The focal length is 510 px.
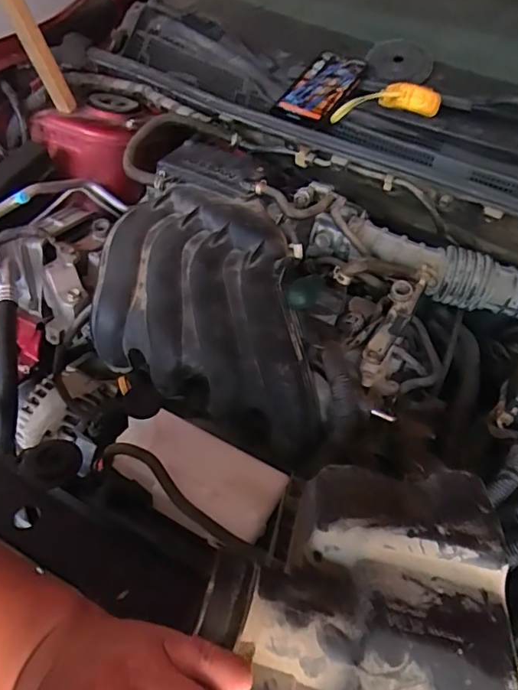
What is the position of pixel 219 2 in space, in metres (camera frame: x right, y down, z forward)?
(-0.068, -0.586, 0.883)

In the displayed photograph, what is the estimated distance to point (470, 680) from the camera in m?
0.295

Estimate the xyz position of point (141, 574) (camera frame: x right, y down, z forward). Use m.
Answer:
(-0.101, 0.199, 0.445)

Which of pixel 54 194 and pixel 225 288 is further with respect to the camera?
pixel 54 194

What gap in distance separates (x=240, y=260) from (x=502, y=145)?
36.9cm

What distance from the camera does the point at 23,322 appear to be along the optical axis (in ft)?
2.628

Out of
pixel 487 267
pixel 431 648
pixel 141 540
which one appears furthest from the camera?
pixel 487 267

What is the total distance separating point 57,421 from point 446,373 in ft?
1.812

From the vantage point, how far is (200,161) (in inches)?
28.94

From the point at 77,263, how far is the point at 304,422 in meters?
0.407

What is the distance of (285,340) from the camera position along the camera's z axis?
57.8 centimetres

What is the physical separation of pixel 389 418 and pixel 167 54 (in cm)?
71.3

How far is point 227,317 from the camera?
590 millimetres

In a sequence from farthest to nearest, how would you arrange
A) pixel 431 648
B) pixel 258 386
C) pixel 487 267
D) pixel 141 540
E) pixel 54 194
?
pixel 54 194 → pixel 487 267 → pixel 258 386 → pixel 141 540 → pixel 431 648

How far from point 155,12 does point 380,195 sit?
1.822 ft

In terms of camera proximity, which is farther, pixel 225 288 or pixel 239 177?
pixel 239 177

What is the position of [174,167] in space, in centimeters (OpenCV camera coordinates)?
(-12.1, -25.3, 73.3)

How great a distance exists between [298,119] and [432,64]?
0.784ft

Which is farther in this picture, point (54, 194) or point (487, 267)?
point (54, 194)

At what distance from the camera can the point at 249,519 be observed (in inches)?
19.67

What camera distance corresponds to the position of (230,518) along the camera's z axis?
1.641 ft

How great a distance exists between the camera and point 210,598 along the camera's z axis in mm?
309

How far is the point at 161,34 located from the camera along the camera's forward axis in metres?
0.912
